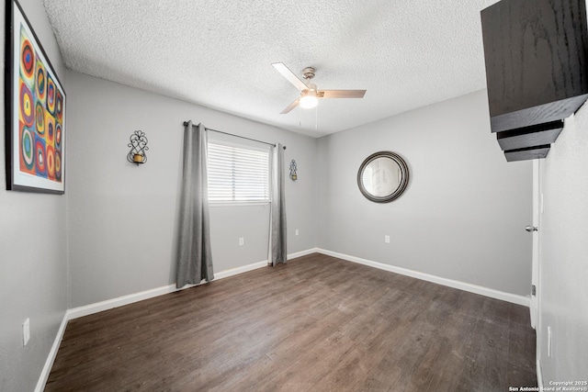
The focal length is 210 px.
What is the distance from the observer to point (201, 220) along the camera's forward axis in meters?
2.88

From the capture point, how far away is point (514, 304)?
7.80 feet

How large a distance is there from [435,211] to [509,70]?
2.89 metres

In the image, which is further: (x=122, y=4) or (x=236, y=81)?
(x=236, y=81)

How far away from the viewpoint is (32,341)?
4.08 ft

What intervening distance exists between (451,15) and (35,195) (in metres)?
3.02

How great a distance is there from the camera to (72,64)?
2.08 metres

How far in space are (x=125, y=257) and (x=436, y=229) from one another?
3.97m

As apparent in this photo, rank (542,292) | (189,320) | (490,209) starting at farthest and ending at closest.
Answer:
(490,209), (189,320), (542,292)

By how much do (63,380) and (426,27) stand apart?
3.61 m

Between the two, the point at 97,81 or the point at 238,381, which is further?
the point at 97,81

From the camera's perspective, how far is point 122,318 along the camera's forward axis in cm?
213

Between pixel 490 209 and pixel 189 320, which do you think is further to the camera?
pixel 490 209

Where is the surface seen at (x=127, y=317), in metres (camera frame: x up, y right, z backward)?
(-1.22, -1.68, -2.15)

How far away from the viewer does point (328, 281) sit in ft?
10.00

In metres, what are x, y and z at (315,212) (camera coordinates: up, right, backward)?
(-0.36, 0.47, -4.61)

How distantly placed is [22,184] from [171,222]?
1744 millimetres

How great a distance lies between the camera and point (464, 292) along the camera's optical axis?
8.82 feet

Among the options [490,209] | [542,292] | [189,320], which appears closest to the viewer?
[542,292]

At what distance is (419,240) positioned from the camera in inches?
124

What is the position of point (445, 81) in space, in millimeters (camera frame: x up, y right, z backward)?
(1296, 1706, -2412)

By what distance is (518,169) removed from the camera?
2.39 m

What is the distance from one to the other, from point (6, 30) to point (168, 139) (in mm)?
1791
